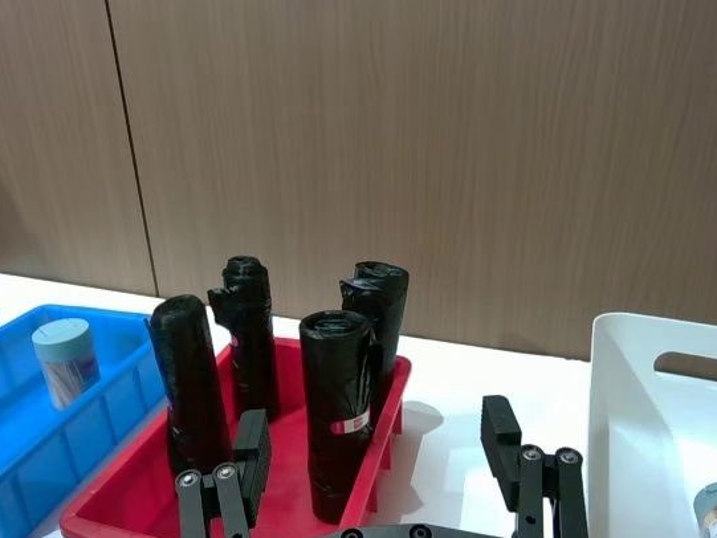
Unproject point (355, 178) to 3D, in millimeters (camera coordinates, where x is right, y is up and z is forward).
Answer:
(-3, 106, 606)

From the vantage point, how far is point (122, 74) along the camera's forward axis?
64.9 cm

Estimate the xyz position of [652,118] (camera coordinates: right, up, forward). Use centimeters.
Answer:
(28.1, 14.4, 48.8)

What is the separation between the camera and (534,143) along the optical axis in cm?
53.0

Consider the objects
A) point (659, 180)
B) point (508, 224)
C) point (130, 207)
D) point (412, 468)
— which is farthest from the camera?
point (130, 207)

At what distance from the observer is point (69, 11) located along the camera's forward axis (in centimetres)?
63.6

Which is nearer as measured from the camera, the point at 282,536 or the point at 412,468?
the point at 282,536

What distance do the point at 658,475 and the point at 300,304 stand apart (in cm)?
43.8

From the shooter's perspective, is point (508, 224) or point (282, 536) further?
point (508, 224)

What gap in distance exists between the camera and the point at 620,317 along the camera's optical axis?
0.46m

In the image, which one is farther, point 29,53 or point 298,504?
point 29,53

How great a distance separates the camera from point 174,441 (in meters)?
0.39

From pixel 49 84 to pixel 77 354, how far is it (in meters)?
0.40

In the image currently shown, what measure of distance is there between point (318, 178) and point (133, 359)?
11.20 inches

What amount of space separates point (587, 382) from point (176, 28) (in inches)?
24.30

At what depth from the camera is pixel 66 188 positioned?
2.448 ft

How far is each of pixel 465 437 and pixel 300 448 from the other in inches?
6.03

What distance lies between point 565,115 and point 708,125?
127 mm

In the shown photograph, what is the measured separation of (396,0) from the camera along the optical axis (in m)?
0.52

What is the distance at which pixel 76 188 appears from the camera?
741 mm

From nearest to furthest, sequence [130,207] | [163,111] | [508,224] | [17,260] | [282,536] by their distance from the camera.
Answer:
[282,536] → [508,224] → [163,111] → [130,207] → [17,260]

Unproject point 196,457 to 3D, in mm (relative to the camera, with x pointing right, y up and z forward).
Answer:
(-122, -142, 397)

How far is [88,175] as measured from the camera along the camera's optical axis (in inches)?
28.56
